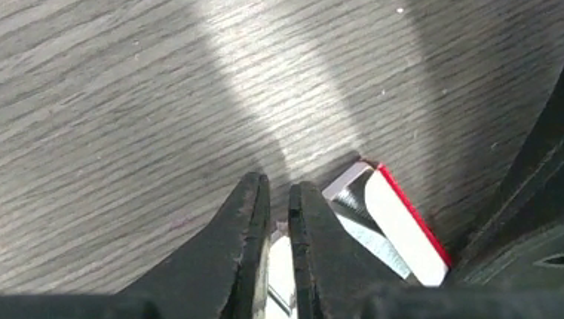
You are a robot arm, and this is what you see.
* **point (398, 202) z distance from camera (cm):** 16
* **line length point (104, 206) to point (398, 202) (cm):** 7
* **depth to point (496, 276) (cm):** 16
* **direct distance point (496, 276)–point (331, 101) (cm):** 6
